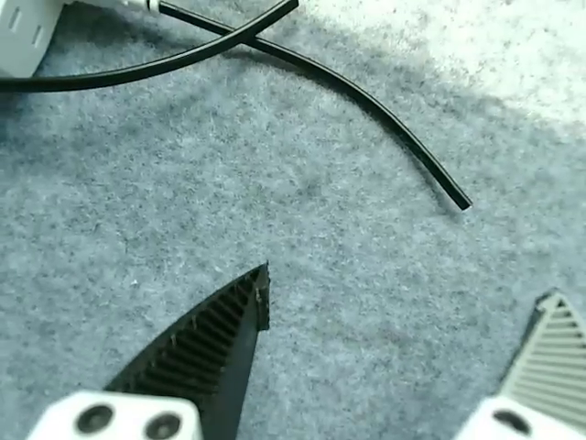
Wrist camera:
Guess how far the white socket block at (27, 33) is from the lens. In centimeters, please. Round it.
14

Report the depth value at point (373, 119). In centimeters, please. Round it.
15

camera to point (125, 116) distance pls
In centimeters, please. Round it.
15

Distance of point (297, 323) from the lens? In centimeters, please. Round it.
15

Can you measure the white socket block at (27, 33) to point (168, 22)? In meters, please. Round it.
0.05

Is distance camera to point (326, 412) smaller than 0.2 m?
Yep.

